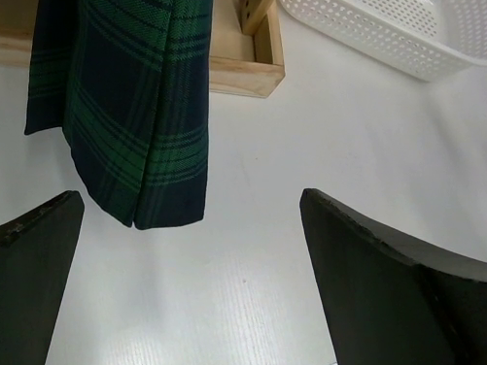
[request] Distance between end-effector fingertips and the plaid cloth seen at (119, 70)? Measure in inches. Leave out the unit.
[reply] 3
